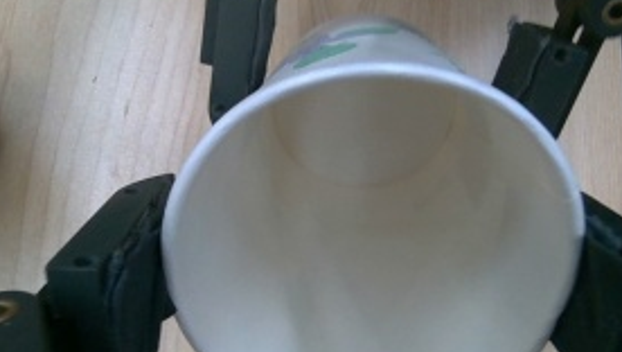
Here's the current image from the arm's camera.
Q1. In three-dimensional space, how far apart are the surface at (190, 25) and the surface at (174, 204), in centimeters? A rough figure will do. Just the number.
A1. 14

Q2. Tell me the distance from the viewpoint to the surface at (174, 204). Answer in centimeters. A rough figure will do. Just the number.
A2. 8

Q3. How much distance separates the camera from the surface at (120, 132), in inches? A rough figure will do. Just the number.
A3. 7

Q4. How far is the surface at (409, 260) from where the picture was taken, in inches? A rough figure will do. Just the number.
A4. 5

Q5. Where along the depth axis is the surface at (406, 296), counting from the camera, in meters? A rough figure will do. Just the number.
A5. 0.11

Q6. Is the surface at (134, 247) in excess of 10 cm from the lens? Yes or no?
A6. No

